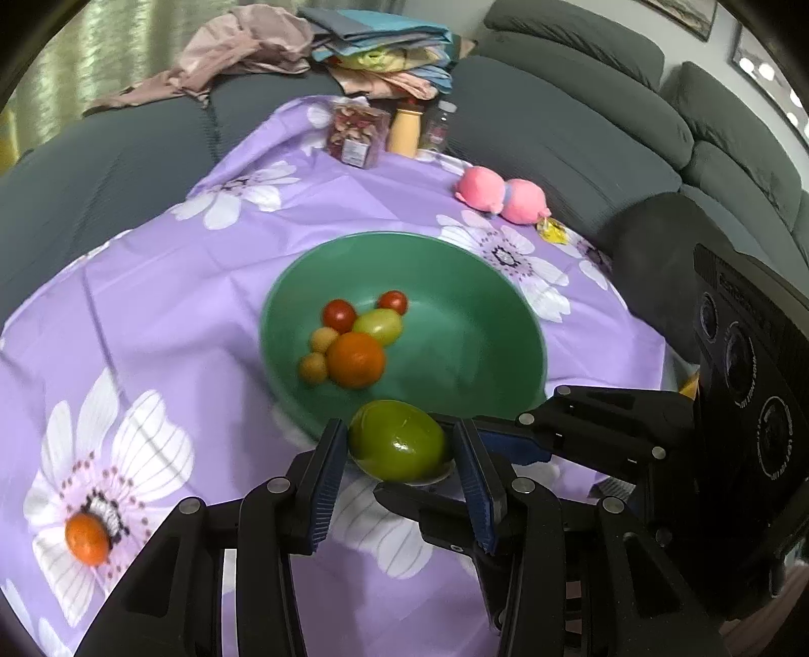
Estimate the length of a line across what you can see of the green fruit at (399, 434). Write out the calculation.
Actual span ≈ 3.1 cm
Edges: (399, 401), (399, 482)
Span in the image = 482 - 401 = 81 px
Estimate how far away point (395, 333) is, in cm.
26.6
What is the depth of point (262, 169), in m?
0.449
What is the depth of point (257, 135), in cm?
39.7
